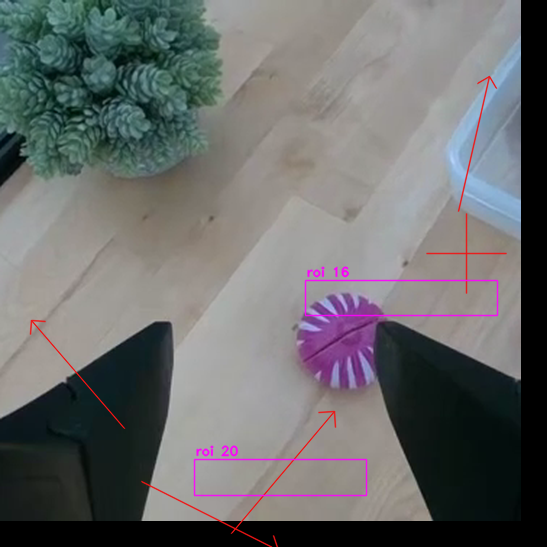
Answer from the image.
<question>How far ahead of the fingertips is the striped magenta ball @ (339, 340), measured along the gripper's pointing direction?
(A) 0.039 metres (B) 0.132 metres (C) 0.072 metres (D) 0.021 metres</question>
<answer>B</answer>
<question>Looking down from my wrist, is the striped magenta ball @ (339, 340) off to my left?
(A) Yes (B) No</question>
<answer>B</answer>
